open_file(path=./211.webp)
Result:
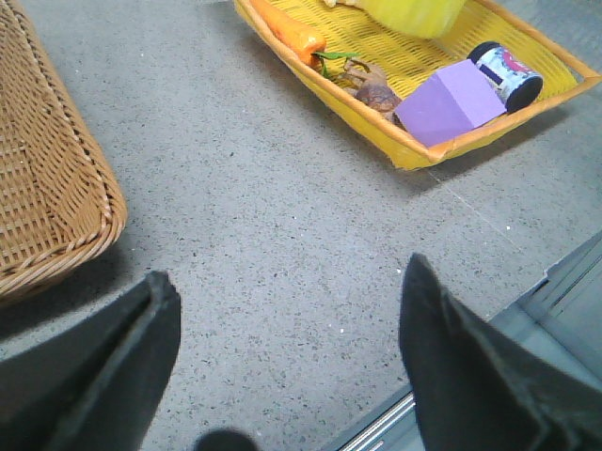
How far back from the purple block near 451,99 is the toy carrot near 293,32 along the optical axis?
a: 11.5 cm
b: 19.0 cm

a

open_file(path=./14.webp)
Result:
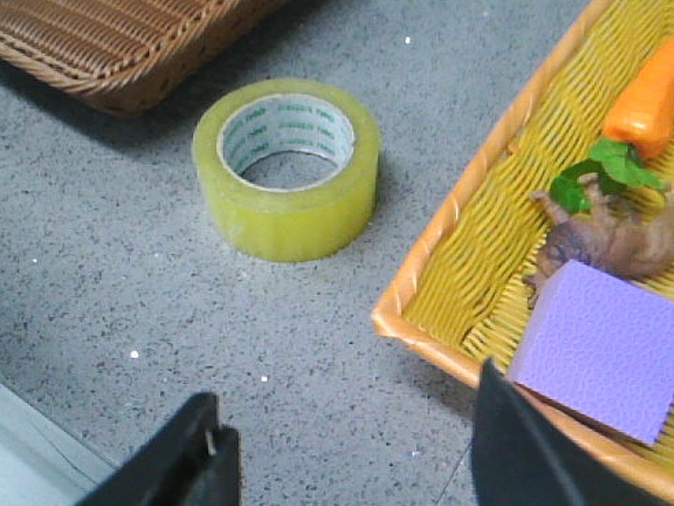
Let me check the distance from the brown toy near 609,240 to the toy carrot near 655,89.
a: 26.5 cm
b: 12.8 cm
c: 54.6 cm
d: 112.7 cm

b

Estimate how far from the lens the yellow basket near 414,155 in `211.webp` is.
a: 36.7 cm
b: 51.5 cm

a

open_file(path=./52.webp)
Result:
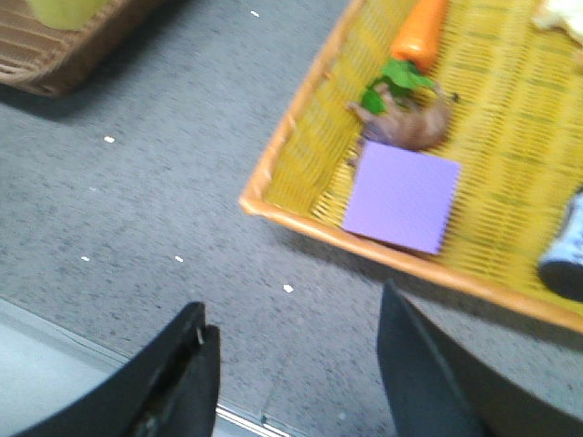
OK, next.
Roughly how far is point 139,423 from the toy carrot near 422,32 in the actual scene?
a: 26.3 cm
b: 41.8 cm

b

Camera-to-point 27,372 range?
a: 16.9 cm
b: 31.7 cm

b

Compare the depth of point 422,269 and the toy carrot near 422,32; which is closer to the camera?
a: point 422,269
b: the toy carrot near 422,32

a

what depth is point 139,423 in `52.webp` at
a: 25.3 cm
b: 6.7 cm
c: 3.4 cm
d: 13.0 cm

b

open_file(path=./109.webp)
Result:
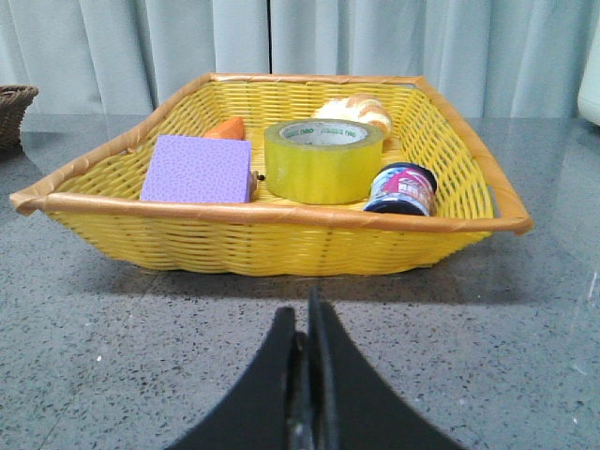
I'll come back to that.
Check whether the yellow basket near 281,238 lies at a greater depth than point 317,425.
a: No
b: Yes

b

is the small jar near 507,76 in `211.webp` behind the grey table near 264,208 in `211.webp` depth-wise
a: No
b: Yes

b

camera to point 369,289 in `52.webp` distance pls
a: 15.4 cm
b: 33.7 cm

b

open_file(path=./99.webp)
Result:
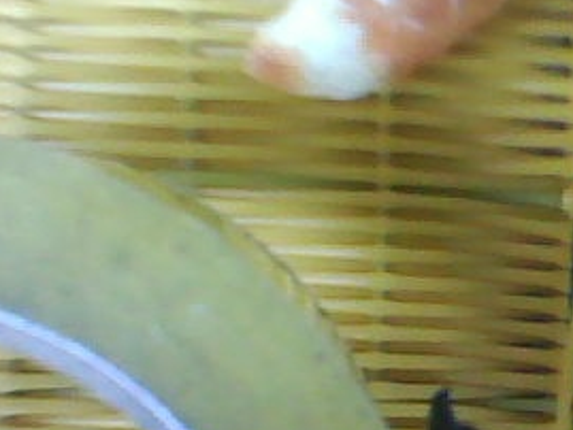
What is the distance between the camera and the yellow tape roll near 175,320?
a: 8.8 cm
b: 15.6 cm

a

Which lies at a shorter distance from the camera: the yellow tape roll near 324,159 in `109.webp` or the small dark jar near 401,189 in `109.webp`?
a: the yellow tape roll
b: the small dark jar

b

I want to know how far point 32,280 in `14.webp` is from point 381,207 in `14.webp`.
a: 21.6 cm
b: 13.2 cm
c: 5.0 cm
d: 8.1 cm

a

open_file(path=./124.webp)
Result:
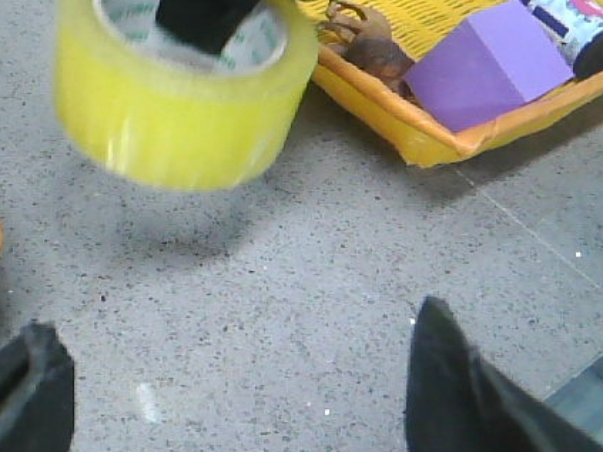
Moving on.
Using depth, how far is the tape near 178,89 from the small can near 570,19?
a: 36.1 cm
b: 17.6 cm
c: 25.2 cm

a

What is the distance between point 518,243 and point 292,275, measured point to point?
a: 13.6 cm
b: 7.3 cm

a

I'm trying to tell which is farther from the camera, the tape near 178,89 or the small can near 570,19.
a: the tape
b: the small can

b

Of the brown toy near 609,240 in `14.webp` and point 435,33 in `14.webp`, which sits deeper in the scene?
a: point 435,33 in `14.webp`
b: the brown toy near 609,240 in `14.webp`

a

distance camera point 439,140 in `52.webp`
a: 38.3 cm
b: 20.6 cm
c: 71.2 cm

a

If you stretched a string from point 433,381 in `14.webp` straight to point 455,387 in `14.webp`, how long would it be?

1.2 cm

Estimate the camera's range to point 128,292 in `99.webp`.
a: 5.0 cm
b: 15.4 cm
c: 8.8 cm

c

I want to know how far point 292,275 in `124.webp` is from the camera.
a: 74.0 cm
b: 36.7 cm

b

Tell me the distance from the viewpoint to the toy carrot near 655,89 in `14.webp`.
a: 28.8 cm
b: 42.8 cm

b

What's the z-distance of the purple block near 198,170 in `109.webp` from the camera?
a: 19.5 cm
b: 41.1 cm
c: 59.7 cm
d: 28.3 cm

d

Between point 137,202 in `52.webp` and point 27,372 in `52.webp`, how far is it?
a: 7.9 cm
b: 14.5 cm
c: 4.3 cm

b

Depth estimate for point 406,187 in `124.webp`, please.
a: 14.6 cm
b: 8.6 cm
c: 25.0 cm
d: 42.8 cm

d

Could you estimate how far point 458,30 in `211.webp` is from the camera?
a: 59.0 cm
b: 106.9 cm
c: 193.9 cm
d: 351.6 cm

a

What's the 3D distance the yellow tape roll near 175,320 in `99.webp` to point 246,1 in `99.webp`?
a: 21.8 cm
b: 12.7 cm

b

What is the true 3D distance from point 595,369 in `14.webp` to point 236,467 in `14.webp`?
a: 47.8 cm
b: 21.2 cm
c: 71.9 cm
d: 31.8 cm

b

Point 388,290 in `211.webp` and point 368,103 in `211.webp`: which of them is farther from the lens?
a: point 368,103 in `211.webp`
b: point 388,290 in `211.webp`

a

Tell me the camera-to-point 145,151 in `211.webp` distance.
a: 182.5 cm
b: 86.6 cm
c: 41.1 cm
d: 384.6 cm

c

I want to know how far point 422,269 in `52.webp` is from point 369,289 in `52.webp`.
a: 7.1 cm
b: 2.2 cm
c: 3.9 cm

a

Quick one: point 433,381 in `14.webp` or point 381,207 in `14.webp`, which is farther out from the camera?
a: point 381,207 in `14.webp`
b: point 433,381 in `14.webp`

a

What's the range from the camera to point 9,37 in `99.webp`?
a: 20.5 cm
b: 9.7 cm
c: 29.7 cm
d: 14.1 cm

a

